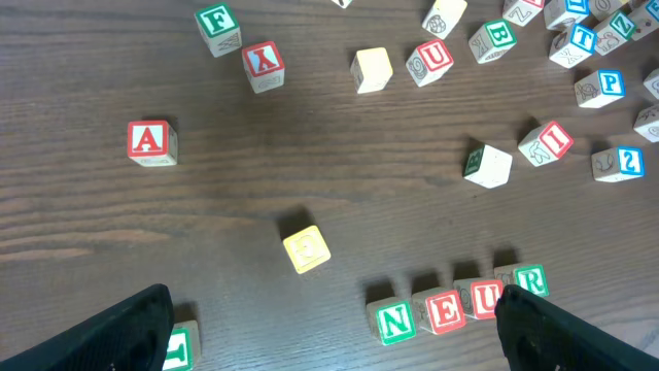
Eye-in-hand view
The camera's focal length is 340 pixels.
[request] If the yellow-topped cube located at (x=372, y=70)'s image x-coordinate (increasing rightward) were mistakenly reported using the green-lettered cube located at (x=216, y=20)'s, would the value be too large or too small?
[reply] Too small
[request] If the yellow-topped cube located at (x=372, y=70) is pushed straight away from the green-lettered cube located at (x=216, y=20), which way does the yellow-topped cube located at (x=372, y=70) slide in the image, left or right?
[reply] Right
